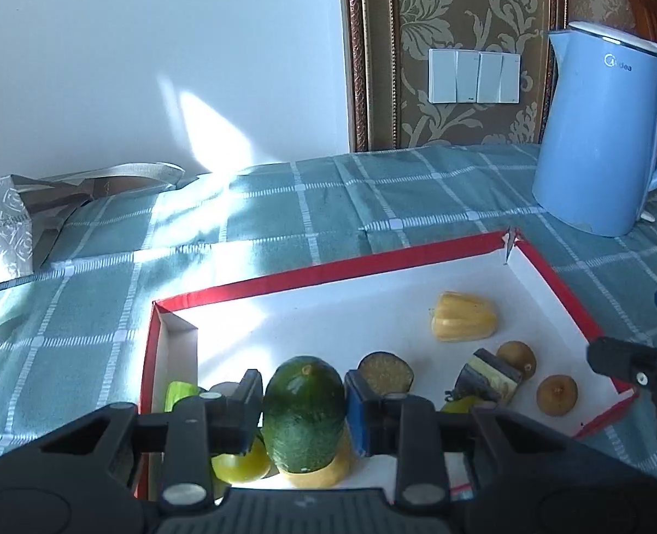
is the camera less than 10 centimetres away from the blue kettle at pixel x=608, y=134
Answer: No
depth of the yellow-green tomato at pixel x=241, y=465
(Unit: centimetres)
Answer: It's roughly 20 centimetres from the lens.
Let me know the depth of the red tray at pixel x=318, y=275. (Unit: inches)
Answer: Somewhere near 13 inches.
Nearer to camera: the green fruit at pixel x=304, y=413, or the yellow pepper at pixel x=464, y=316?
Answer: It's the green fruit.
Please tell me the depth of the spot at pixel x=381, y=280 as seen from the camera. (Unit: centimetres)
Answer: The camera is 33 centimetres from the spot at pixel x=381, y=280.
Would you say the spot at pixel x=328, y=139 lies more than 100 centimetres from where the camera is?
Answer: No
